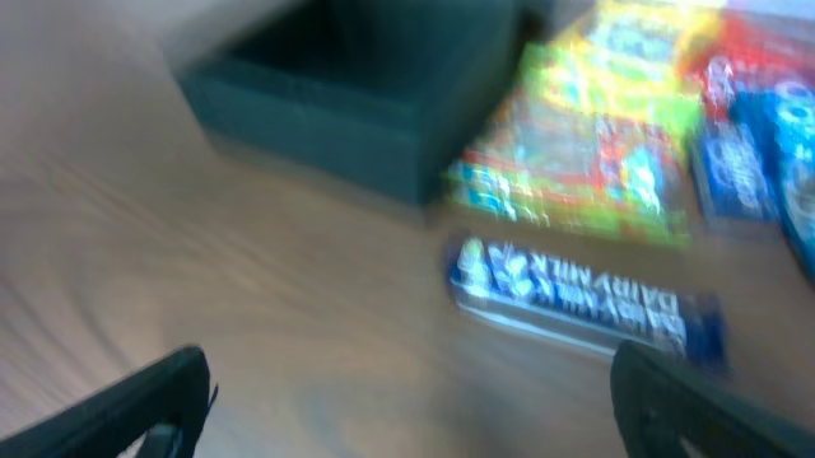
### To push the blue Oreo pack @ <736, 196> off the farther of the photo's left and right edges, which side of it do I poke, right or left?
Right.

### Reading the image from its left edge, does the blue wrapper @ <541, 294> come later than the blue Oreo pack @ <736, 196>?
No.

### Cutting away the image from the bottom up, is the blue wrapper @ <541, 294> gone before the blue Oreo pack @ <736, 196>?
Yes.

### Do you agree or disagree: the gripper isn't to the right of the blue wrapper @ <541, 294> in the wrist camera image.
Agree.

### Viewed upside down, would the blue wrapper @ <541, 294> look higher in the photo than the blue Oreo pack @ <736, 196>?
Yes.

